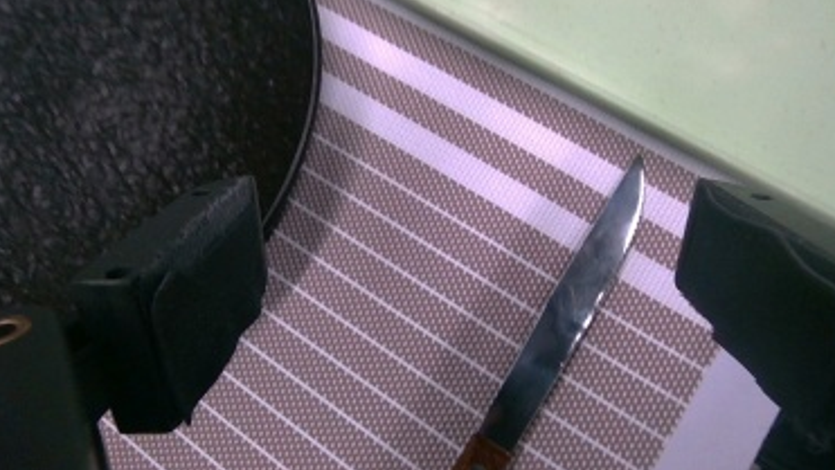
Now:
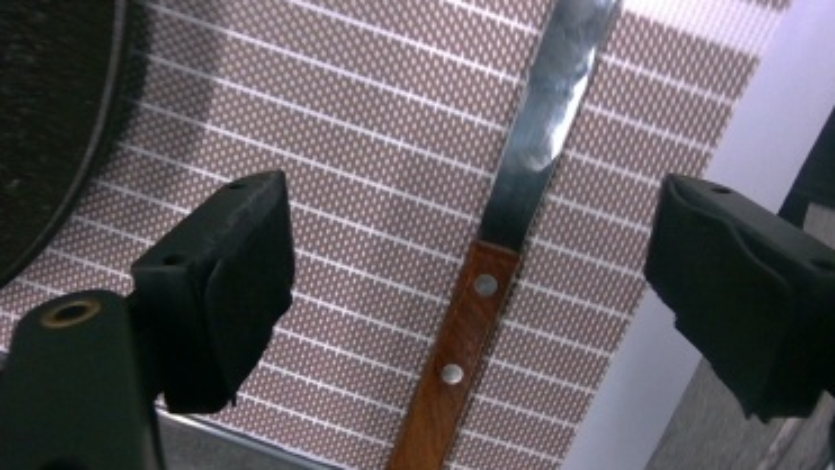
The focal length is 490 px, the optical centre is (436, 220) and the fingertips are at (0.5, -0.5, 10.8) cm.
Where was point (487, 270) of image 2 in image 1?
[481, 461]
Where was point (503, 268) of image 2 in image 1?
[495, 463]
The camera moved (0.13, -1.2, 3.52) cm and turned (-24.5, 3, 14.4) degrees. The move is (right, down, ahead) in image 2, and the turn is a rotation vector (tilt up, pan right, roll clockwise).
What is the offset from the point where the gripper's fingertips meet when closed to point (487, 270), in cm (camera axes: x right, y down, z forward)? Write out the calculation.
Match in image 1: (481, 461)
Lens distortion: small
With the camera's turn undone = (481, 461) rotated by (24.5, -3, -14.4) degrees = (480, 223)
Disparity in y = 223 - 270 = -47 px
Pixels from centre = 223 - 220 = 3 px
Depth = (focal length * move down - pixels from centre * move ahead) / disparity = (490 * (-1.2) - 3 * 3.52) / (-47) = (-588 - 10.56) / (-47) = -598.56 / (-47) = 12.7 cm
Right of the camera = (x - centre x) * depth / focal length = (487 - 436) * 12.7 / 490 = 1.3 cm
Down from the camera = (y - centre y) * depth / focal length = (270 - 220) * 12.7 / 490 = 1.3 cm
From the fingertips = (right, down, depth) - fingertips = (1.3, 1.3, 12.7) - (0.5, -0.5, 10.8) = (0.8, 1.8, 1.9) cm
Would closing now pinch that exact spot? no
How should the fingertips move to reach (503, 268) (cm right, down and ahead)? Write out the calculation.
Match in image 1: (495, 463)
Lens distortion: small
With the camera's turn undone = (495, 463) rotated by (24.5, -3, -14.4) degrees = (492, 221)
Disparity in y = 221 - 268 = -47 px
Pixels from centre = 221 - 220 = 1 px
Depth = (focal length * move down - pixels from centre * move ahead) / disparity = (490 * (-1.2) - 1 * 3.52) / (-47) = (-588 - 3.52) / (-47) = -591.52 / (-47) = 12.6 cm
Right of the camera = (x - centre x) * depth / focal length = (503 - 436) * 12.6 / 490 = 1.7 cm
Down from the camera = (y - centre y) * depth / focal length = (268 - 220) * 12.6 / 490 = 1.2 cm
From the fingertips = (right, down, depth) - fingertips = (1.7, 1.2, 12.6) - (0.5, -0.5, 10.8) = (1.2, 1.7, 1.8) cm
Would closing now pinch that exact spot? no
